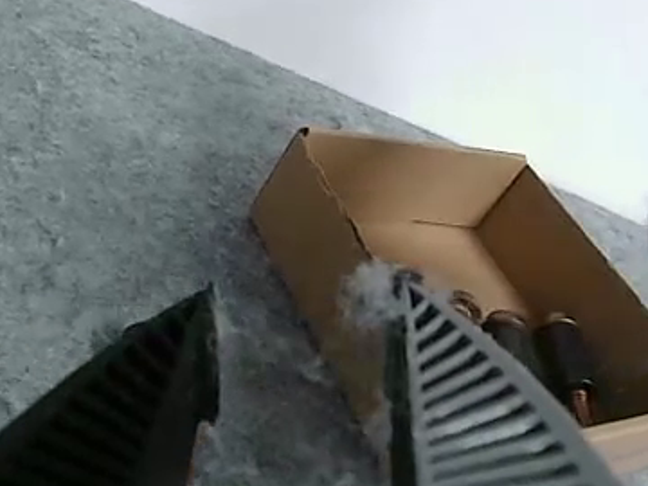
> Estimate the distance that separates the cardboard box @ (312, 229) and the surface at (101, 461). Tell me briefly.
About 0.234 m apart.
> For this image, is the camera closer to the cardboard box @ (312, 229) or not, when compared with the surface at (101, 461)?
no
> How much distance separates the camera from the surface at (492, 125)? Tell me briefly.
Roughly 0.519 m from the viewpoint.
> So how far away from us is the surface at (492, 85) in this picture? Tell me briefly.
0.499 m, roughly.
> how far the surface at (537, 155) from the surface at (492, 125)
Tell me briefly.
Around 0.041 m.
